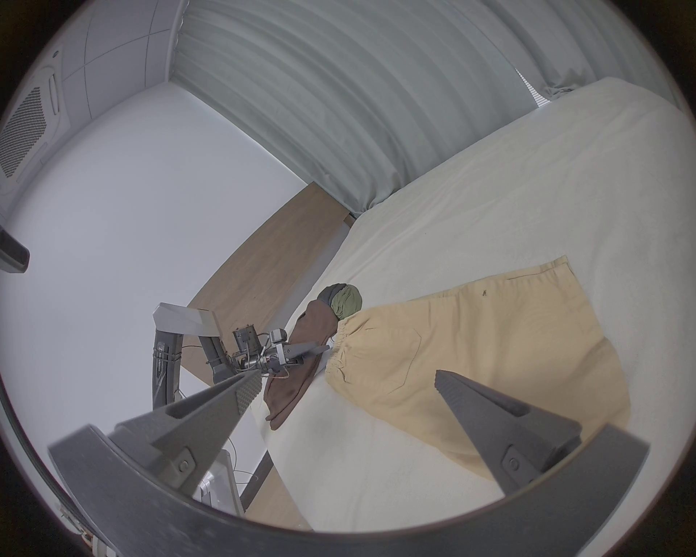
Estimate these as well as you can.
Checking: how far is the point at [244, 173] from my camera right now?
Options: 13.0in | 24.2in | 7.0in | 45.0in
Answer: 45.0in
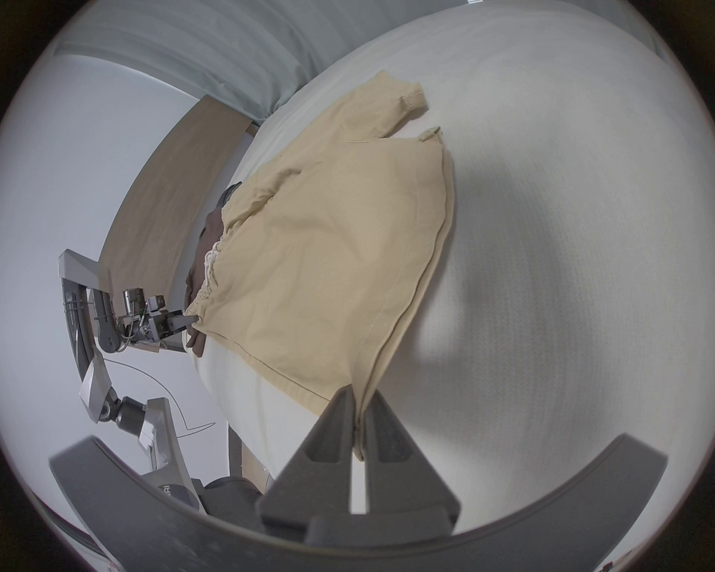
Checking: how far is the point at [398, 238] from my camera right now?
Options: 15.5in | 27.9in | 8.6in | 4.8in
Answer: 4.8in
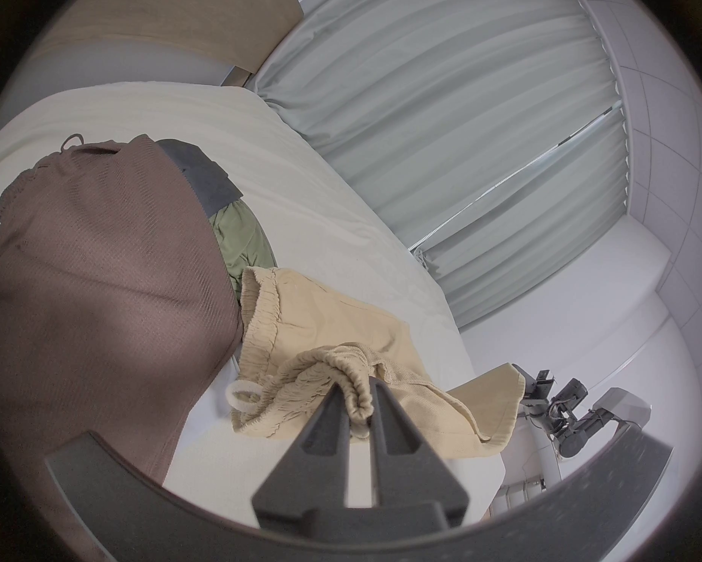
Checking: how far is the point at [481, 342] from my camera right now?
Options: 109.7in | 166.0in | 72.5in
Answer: 72.5in
